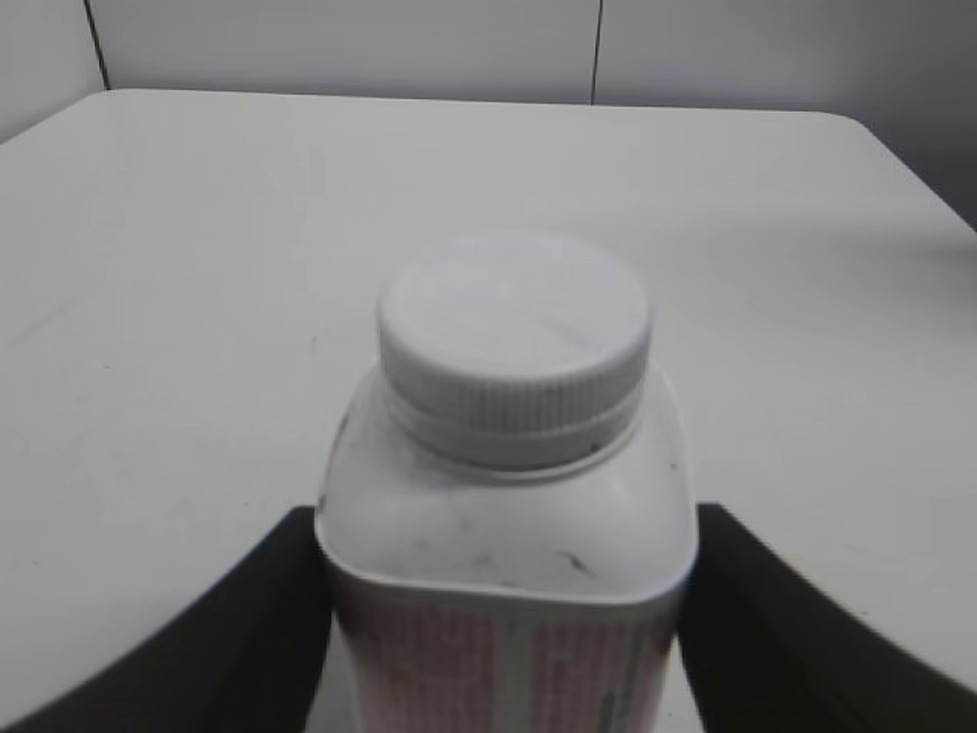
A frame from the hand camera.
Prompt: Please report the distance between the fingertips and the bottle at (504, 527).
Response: Roughly 2.5 cm.

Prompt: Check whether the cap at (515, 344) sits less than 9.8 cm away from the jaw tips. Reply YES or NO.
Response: YES

